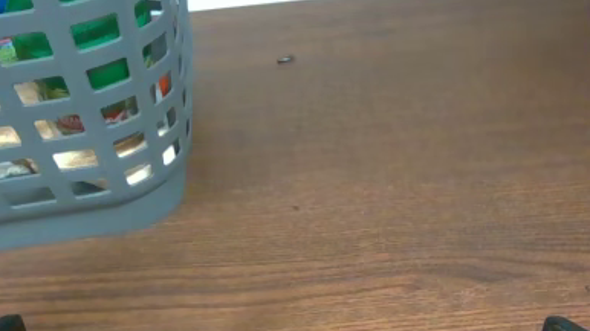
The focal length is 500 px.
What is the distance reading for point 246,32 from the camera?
0.540 meters

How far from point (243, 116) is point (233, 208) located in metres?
0.109

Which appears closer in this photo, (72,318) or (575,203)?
(72,318)

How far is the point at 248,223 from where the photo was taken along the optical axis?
32.6 centimetres

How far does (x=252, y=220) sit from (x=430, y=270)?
11.5 centimetres

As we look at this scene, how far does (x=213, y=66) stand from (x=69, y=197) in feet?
0.773

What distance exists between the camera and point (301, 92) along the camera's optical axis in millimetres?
443

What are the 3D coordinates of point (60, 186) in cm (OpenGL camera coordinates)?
(-13.5, -1.2, -28.3)

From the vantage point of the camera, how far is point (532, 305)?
0.268 metres

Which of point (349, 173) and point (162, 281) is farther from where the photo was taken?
point (349, 173)

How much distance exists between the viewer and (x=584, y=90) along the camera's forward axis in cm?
41.8

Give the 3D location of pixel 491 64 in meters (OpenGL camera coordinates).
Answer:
(0.180, 0.093, -0.457)

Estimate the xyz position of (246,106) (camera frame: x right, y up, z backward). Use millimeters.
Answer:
(-42, 52, -431)

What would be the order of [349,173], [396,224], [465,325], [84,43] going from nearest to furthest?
[84,43] < [465,325] < [396,224] < [349,173]

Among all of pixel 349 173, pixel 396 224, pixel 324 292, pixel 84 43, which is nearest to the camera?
pixel 84 43

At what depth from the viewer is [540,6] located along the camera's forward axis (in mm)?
547

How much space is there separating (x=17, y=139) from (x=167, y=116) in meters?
0.083

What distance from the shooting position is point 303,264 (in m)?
0.297

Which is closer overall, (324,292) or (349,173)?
(324,292)

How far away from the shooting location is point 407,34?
1.693ft

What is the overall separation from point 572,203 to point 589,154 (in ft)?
0.183

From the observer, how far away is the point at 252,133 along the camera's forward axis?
1.311ft

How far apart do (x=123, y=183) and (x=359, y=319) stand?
157 mm
